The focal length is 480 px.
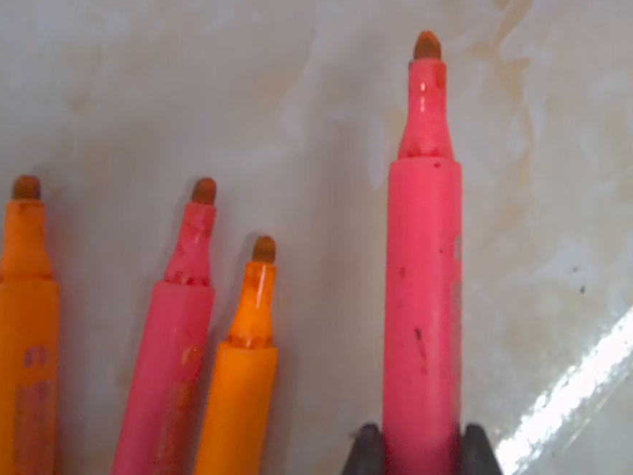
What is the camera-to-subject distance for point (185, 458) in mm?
141

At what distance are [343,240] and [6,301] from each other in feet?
0.266

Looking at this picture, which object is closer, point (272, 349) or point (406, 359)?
point (406, 359)

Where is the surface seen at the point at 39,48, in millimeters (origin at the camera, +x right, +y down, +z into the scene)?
(-77, -52, 155)

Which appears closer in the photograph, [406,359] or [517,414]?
[406,359]

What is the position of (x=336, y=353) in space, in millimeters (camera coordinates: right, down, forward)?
(7, 29, 140)

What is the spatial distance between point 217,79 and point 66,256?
6.0 cm

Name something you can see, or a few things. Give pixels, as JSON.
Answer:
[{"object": "slim pink-red marker pen", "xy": [424, 268]}]

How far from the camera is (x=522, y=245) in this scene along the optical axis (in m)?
0.135

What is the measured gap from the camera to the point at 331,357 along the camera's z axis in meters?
0.140

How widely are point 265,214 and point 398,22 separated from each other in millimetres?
68

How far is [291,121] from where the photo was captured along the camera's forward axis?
0.145 metres

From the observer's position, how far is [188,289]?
0.434 feet

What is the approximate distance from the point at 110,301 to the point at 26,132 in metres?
0.051

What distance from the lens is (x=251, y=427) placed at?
131 mm

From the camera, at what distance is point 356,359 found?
13.9 cm

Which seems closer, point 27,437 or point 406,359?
point 406,359

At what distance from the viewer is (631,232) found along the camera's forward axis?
132mm
